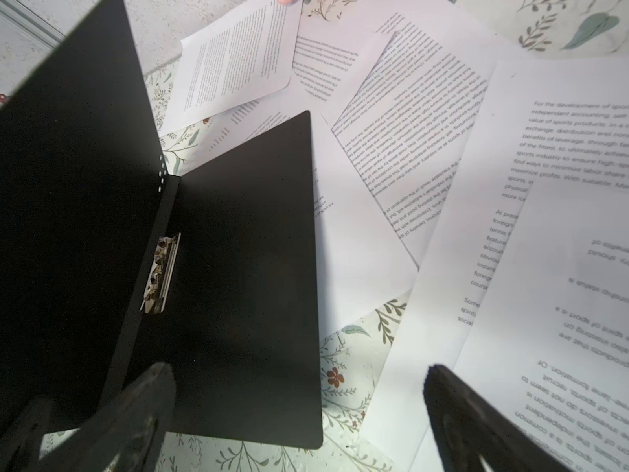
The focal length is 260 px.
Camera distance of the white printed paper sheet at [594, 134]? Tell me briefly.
About 18.3cm from the camera.
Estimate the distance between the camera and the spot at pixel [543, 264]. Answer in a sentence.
That's 17.8cm.
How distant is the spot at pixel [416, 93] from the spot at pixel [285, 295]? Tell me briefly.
Approximately 21.8cm.
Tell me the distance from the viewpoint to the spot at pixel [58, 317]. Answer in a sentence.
Its depth is about 20.1cm.
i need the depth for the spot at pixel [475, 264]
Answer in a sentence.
Its depth is about 19.6cm.
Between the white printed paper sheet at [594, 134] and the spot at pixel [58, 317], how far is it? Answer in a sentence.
The distance is about 41.2cm.
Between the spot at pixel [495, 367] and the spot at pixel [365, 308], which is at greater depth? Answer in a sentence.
It's the spot at pixel [365, 308].
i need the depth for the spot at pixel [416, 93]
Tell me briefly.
Roughly 25.1cm.
